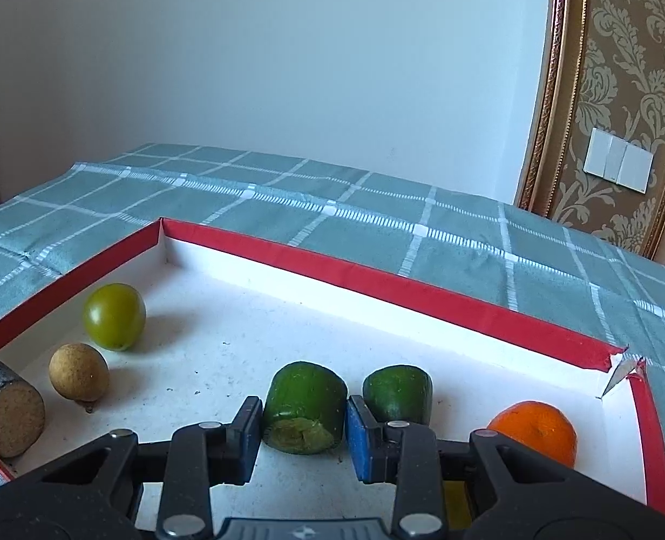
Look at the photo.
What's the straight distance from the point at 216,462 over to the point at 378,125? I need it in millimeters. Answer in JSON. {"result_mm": 734}
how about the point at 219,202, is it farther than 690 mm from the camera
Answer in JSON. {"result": false}
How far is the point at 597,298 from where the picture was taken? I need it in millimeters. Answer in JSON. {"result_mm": 319}
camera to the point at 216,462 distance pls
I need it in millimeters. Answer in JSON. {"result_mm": 84}
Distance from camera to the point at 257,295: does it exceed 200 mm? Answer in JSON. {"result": true}
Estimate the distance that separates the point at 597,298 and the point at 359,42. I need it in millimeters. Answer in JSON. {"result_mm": 588}
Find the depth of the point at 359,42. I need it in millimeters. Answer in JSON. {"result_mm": 658}
